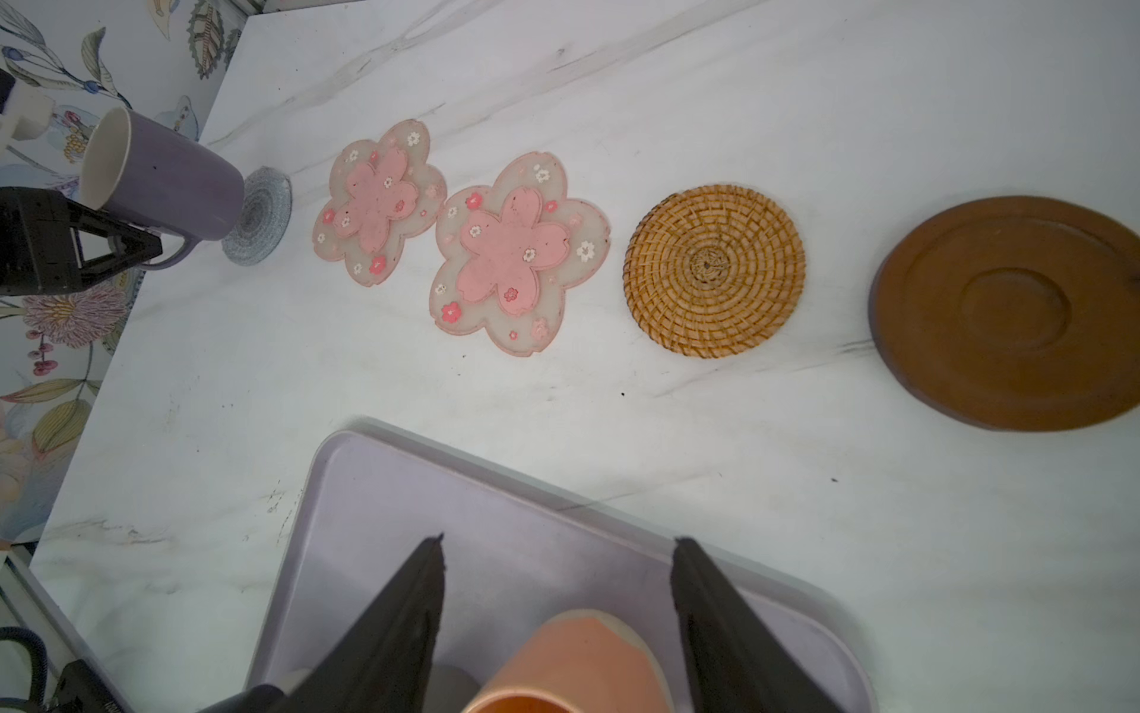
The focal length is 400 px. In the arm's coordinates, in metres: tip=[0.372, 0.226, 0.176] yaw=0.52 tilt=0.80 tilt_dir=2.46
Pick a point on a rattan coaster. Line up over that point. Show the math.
Rattan coaster: pixel (715, 271)
Spot straight below the gripper: (651, 504)
Offset right in the image ≈ 0.049 m
Offset up in the image ≈ 0.131 m
Image right, in the arm's axes = (cos(yaw), sin(yaw)) = (cos(0.52), sin(0.52)) = (0.868, 0.497)
Image up, in the arm's axes = (-sin(yaw), cos(yaw)) = (-0.497, 0.868)
Move = offset right × image right + offset up × image up = 0.049 × (0.868, 0.497) + 0.131 × (-0.497, 0.868) = (-0.023, 0.138) m
New position = tip + move = (0.372, 0.226) + (-0.023, 0.138) = (0.349, 0.364) m
Distance to move = √((-0.023)² + 0.138²) = 0.140 m
Lined up before moving (within 0.02 m)? 0.140 ≥ 0.02, so no
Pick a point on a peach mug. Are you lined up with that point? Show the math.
Peach mug: pixel (580, 660)
Spot straight below the gripper: (651, 504)
Offset right in the image ≈ -0.025 m
Offset up in the image ≈ -0.056 m
Image right, in the arm's axes = (cos(yaw), sin(yaw)) = (cos(0.52), sin(0.52)) = (0.868, 0.497)
Image up, in the arm's axes = (-sin(yaw), cos(yaw)) = (-0.497, 0.868)
Move = offset right × image right + offset up × image up = -0.025 × (0.868, 0.497) + (-0.056) × (-0.497, 0.868) = (0.006, -0.061) m
New position = tip + move = (0.372, 0.226) + (0.006, -0.061) = (0.378, 0.165) m
Distance to move = √(0.006² + (-0.061)²) = 0.061 m
Lined up (within 0.02 m)? 0.061 ≥ 0.02, so no
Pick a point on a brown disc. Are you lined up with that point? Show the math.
Brown disc: pixel (1011, 312)
Spot straight below the gripper: (651, 504)
Offset right in the image ≈ 0.179 m
Offset up in the image ≈ 0.090 m
Image right, in the arm's axes = (cos(yaw), sin(yaw)) = (cos(0.52), sin(0.52)) = (0.868, 0.497)
Image up, in the arm's axes = (-sin(yaw), cos(yaw)) = (-0.497, 0.868)
Move = offset right × image right + offset up × image up = 0.179 × (0.868, 0.497) + 0.090 × (-0.497, 0.868) = (0.111, 0.167) m
New position = tip + move = (0.372, 0.226) + (0.111, 0.167) = (0.483, 0.393) m
Distance to move = √(0.111² + 0.167²) = 0.201 m
Lined up (within 0.02 m)? 0.201 ≥ 0.02, so no
